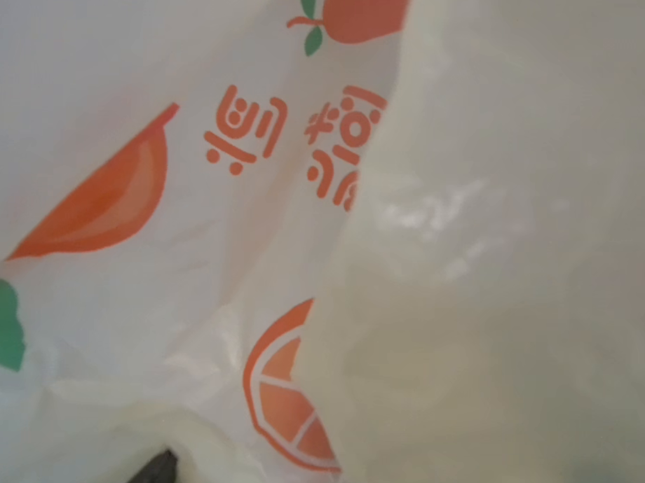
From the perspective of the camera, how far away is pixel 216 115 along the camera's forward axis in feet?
0.729

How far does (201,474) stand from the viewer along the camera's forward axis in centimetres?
10.9

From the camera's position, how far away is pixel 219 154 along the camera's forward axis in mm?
223

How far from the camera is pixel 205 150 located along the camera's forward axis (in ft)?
0.734
